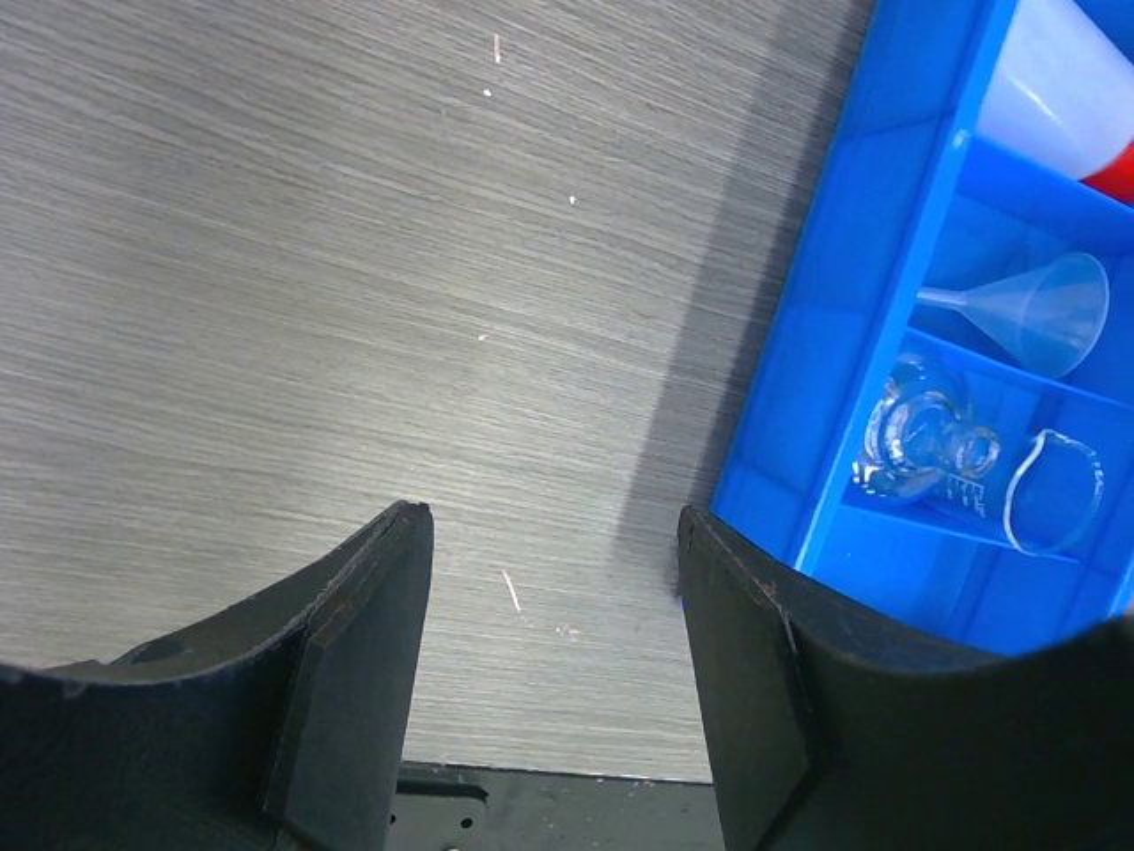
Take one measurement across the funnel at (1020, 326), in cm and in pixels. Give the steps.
Real span ≈ 4.7 cm
Opposite edges: (1010, 279), (1031, 370)
Span in pixels = sqrt((1031 - 1010)^2 + (370 - 279)^2) = 93 px
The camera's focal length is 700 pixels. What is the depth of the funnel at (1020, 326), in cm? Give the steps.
Distance = focal length * real span / span in pixels = 700 * 4.7 / 93 = 35.4 cm
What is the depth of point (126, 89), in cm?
25.5
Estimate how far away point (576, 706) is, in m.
0.370
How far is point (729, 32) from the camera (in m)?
0.309
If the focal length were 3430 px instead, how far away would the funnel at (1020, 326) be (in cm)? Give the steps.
Distance = focal length * real span / span in pixels = 3430 * 4.7 / 93 = 173.3 cm
